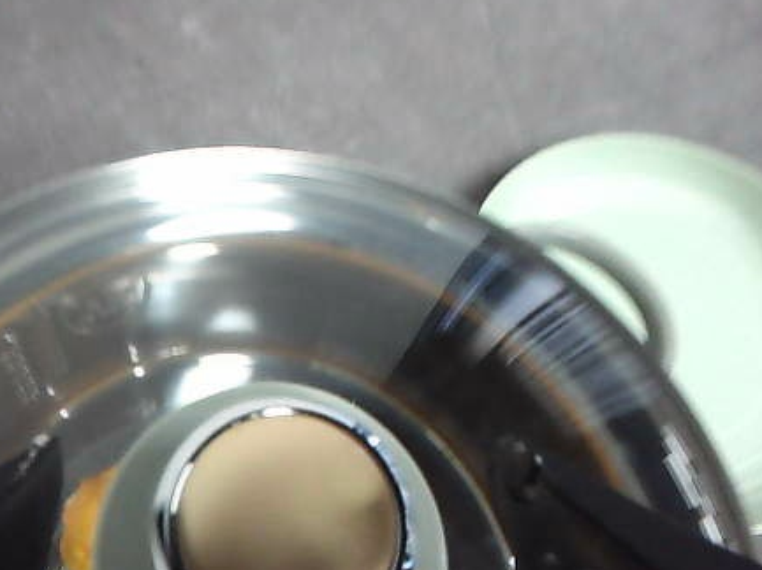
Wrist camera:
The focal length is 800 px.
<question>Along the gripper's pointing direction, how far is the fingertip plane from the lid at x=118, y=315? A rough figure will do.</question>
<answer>About 11 centimetres.</answer>
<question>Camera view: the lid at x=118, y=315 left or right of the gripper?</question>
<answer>Left.</answer>
